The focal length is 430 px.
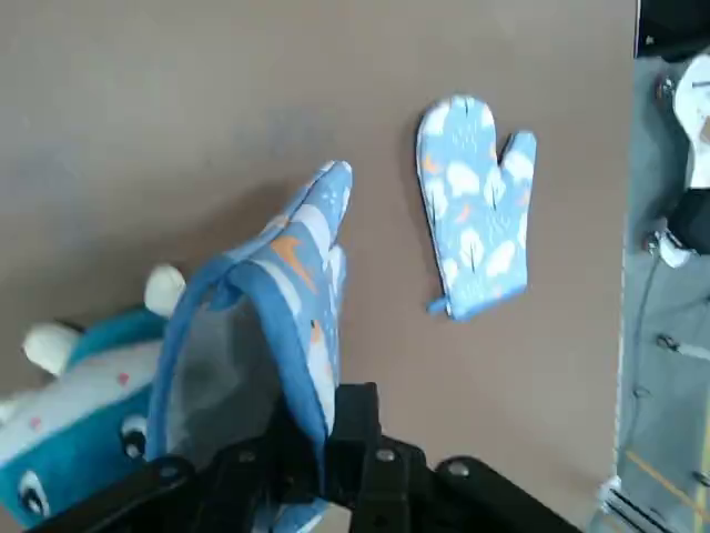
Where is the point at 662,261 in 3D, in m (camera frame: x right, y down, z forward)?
(1.478, -0.047, 2.065)

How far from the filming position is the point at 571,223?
0.62 m

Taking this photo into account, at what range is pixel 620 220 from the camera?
65.9 cm

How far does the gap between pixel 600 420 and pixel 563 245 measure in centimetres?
38.7

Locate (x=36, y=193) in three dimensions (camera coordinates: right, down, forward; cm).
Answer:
(-25.6, -6.1, 33.7)

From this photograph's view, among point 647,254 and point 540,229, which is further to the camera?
point 647,254

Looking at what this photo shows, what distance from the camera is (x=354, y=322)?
49.9 centimetres

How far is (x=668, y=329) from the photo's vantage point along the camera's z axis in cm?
224.8

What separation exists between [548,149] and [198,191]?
0.44 metres

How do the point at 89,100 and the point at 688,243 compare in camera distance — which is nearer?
the point at 89,100

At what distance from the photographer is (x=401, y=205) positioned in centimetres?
48.5

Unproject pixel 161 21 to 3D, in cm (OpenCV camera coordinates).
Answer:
(-15.9, -20.1, 34.3)

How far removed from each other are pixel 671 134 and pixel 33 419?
230.4cm

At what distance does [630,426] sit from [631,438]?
0.272ft

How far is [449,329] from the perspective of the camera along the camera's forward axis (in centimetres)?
56.7

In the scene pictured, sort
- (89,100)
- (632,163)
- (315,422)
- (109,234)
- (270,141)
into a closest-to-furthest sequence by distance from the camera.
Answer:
(315,422) → (89,100) → (109,234) → (270,141) → (632,163)

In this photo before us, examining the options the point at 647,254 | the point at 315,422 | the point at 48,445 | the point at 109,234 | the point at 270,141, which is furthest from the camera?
the point at 647,254

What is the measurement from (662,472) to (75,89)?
346.3cm

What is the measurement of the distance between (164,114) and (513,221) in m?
0.41

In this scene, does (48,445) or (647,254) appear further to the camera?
(647,254)

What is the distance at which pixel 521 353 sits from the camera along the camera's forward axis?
2.112 ft

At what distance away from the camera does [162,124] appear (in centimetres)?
36.3

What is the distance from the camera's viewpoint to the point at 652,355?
7.382 feet
